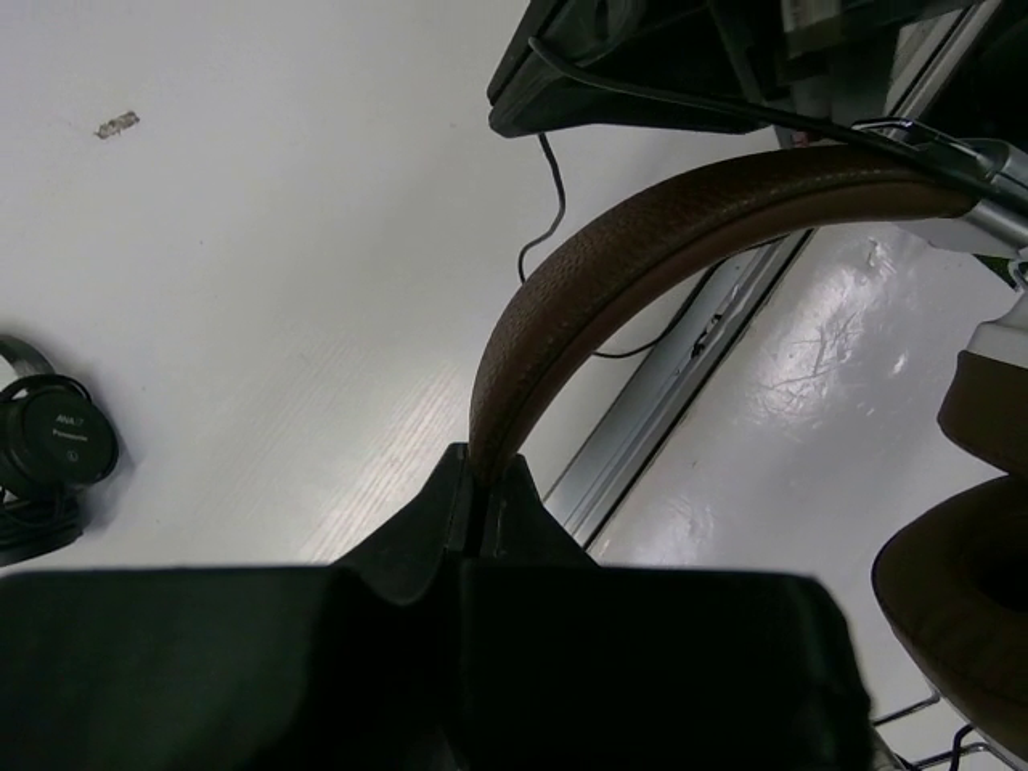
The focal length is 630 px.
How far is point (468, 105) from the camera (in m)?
0.424
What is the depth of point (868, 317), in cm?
41.2
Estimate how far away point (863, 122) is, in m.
0.131
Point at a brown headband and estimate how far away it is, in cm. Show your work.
Position in the image: (718, 209)
Edges: (474, 389), (882, 157)
Size in pixels = √((882 - 474)² + (389 - 157)²) = 469 px
Real size ≈ 8.5 cm
Depth = focal length · real size / size in pixels = 630 · 8.5 / 469 = 11.4 cm
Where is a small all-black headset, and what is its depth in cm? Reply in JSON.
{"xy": [58, 442], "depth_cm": 37.4}
